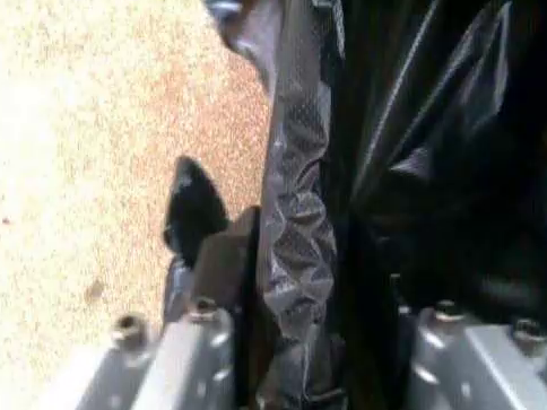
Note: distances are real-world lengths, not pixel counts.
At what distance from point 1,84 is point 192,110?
0.579 feet

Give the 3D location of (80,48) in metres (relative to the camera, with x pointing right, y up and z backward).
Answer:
(-0.184, 0.112, -0.353)

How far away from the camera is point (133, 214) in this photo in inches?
12.91

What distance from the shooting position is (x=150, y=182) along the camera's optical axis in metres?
0.333

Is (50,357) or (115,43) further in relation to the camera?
(115,43)

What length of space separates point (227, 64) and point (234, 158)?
0.229 feet

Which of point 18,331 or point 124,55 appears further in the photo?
point 124,55

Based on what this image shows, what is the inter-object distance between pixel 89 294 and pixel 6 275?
0.073m

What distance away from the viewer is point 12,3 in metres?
0.352

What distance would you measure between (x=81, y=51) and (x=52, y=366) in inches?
8.58

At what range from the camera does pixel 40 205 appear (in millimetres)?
324

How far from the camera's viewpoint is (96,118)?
34.2 centimetres

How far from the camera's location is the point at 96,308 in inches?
12.29

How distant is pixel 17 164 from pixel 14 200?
0.083ft

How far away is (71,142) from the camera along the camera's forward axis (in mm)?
336

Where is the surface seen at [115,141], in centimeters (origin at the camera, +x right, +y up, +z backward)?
(-14.5, 4.3, -33.8)

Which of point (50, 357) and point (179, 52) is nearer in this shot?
point (50, 357)

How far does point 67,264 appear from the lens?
31.7 cm

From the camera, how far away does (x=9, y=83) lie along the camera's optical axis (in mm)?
340

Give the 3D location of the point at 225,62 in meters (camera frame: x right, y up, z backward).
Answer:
(-0.046, 0.101, -0.356)

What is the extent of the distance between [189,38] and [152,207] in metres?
0.127
